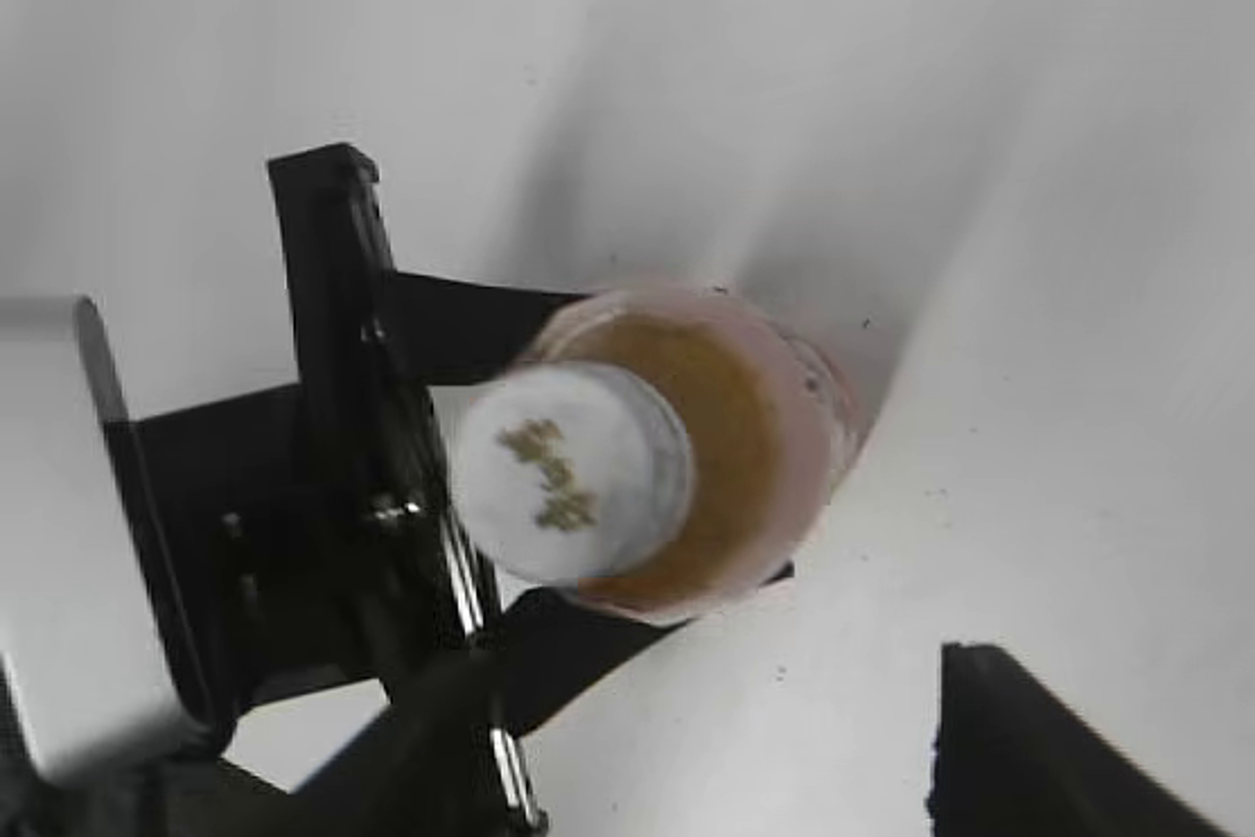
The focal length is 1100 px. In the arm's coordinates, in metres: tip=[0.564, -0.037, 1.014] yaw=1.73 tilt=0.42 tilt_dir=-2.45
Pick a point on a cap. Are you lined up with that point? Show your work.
Cap: pixel (569, 474)
Where the gripper would land: (866, 530)
Offset right in the picture ~ -0.020 m
Offset up in the picture ~ 0.028 m
Picture right, in the arm's axes = (cos(yaw), sin(yaw)) = (cos(1.73), sin(1.73)) = (-0.159, 0.987)
Picture up, in the arm's axes = (-sin(yaw), cos(yaw)) = (-0.987, -0.159)
Move = offset right * picture right + offset up * picture up = -0.020 * (-0.159, 0.987) + 0.028 * (-0.987, -0.159) = (-0.024, -0.024) m
New position = tip + move = (0.564, -0.037) + (-0.024, -0.024) = (0.540, -0.061) m
Length of the move = sqrt((-0.024)**2 + (-0.024)**2) = 0.034 m
Lined up (within 0.02 m)? 0.034 >= 0.02, so no
